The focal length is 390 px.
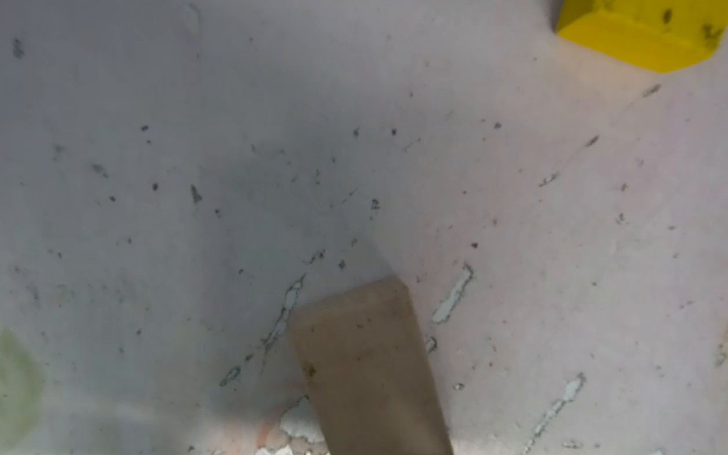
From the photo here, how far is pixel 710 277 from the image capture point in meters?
0.110

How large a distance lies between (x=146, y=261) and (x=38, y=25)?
0.171 ft

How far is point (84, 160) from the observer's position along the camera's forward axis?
0.300ft

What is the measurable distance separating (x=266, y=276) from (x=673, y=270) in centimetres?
10.8

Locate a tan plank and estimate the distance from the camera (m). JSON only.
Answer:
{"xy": [385, 444], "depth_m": 0.090}

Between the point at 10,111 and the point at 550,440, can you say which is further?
the point at 550,440

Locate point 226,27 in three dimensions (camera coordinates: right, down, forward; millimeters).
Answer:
(-31, -41, 93)

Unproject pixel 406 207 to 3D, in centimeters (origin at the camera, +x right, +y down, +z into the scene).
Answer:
(1.0, -0.4, 10.0)

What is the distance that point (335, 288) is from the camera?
0.100 metres

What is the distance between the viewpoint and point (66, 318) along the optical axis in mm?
94

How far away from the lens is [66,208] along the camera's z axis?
0.092 metres

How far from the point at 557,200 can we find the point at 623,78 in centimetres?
3.0

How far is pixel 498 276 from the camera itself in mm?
104

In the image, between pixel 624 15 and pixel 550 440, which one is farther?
pixel 550 440

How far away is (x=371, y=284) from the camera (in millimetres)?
98

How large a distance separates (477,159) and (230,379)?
8.3cm

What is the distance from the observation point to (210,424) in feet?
0.327
